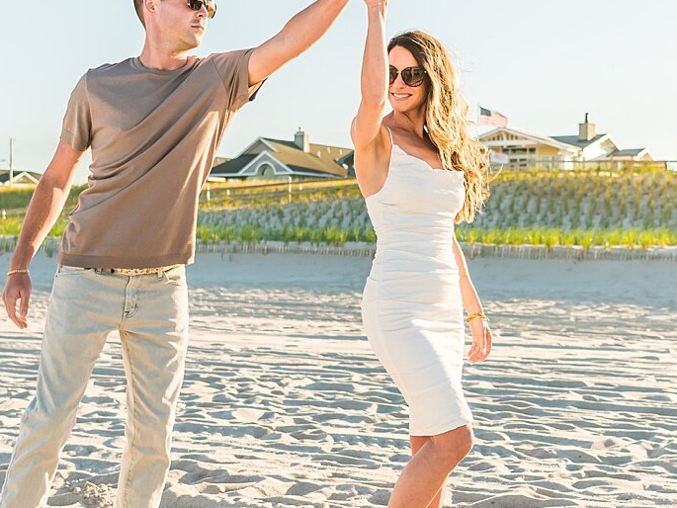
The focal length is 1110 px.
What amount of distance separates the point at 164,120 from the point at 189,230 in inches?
14.4

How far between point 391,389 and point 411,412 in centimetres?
416

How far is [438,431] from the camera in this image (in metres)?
3.27

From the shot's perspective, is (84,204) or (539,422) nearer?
(84,204)

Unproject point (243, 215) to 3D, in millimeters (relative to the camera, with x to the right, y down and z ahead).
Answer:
(-2182, -891, 26002)

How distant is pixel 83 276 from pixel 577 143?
2276 inches

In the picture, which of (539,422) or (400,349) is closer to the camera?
(400,349)

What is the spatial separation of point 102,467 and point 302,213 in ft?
67.1

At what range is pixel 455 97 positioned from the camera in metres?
3.40

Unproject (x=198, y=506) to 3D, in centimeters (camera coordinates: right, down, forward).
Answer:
(-57, 103, 463)

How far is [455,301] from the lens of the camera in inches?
132

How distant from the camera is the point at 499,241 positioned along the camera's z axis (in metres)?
18.3

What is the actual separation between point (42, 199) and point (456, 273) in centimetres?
131

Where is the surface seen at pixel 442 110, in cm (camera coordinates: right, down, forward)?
(32, -44, 335)

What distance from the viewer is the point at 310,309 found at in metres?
14.1

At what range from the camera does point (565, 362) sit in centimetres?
895

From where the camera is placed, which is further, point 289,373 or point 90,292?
point 289,373

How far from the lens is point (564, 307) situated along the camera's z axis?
13866 mm

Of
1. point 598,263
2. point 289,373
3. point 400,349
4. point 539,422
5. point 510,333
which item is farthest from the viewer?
point 598,263

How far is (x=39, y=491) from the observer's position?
3.42 meters

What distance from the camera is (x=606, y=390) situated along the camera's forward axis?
7435 mm

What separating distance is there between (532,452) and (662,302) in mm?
9010

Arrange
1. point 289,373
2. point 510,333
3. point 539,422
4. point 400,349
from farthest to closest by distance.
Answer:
1. point 510,333
2. point 289,373
3. point 539,422
4. point 400,349
